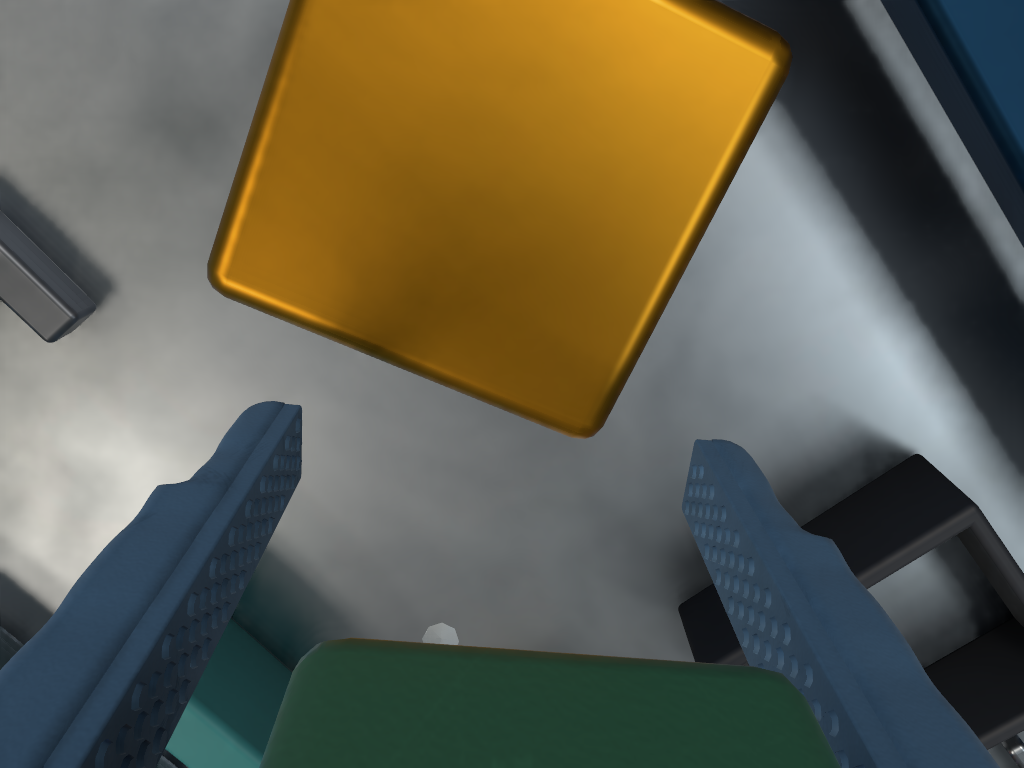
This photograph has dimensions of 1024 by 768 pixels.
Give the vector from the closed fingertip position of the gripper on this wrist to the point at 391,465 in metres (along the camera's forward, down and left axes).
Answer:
(0.078, 0.010, 0.034)

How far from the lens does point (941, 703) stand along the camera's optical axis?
0.316 ft

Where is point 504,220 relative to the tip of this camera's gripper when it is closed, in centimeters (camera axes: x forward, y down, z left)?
(-1.3, -4.7, -0.2)

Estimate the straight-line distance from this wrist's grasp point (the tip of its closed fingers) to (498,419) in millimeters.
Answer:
73

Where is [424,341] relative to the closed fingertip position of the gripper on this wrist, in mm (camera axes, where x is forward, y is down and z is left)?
(-4, -24, 15)

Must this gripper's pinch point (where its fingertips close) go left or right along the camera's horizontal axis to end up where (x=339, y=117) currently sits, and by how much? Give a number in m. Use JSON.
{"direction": "left", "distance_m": 0.029}

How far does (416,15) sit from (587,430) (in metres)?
0.09

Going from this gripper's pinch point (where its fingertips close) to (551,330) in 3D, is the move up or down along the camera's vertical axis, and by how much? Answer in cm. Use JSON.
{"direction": "up", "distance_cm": 2.6}

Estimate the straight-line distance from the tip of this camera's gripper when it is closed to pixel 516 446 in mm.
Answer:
76

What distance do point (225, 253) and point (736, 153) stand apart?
0.10 meters

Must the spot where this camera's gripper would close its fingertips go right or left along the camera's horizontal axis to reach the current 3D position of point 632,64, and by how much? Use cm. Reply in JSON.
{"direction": "right", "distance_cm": 2.5}

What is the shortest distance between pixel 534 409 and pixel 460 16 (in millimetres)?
77

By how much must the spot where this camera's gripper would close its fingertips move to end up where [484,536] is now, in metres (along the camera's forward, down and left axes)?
(0.087, 0.033, 0.006)

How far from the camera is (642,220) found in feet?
0.51

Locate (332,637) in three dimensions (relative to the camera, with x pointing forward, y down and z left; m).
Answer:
(0.268, 0.085, 0.060)

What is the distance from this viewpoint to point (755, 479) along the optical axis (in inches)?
5.90

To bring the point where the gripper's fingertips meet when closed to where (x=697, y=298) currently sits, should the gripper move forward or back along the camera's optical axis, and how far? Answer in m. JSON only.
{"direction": "forward", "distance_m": 0.060}

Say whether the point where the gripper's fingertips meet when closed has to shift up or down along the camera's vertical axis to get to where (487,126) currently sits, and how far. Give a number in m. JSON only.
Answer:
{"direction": "up", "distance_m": 0.063}

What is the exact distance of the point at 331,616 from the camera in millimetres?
265

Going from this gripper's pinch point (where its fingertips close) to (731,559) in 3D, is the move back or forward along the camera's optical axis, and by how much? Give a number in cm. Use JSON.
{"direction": "back", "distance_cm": 3.1}
